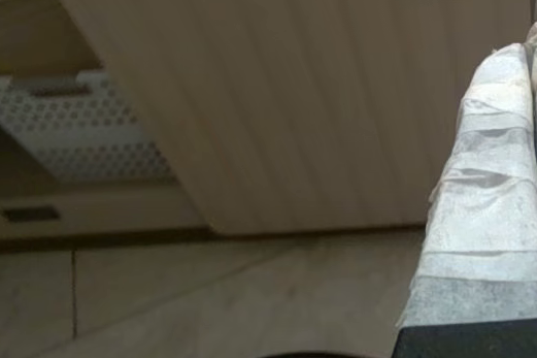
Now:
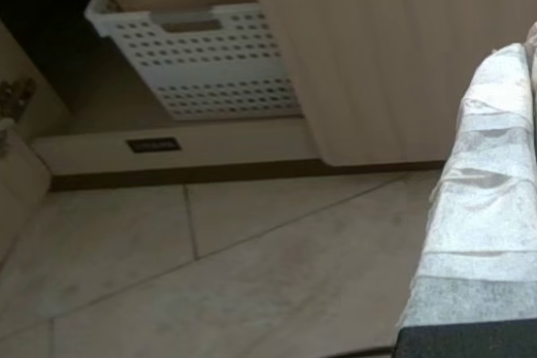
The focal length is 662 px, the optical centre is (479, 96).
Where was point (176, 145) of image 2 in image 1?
[53, 214]
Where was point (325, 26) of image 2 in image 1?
[187, 99]
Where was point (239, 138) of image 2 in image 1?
[123, 206]
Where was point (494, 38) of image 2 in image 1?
[373, 110]
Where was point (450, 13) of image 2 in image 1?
[322, 86]
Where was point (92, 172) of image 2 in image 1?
out of view
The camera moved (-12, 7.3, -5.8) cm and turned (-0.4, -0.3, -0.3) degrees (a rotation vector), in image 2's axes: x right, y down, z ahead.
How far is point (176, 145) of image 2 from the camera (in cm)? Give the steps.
Same point in image 1: (53, 214)
Lens distortion: too large to triangulate
Depth ≈ 88.3 cm
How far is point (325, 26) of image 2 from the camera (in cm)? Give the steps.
Same point in image 1: (187, 99)
Lens distortion: small
With the camera's turn undone = (187, 99) rotated by (0.4, 0.3, 0.3) degrees = (191, 93)
Disparity in x = 191 - 325 = -134 px
Pixels from centre = 191 - 479 = -288 px
Depth = (focal length × move right - pixels from centre × move ahead) / disparity = (662 × (-12) - (-288) × (-5.8)) / (-134) = (-7944 - 1670.4) / (-134) = -9614.4 / (-134) = 71.7 cm
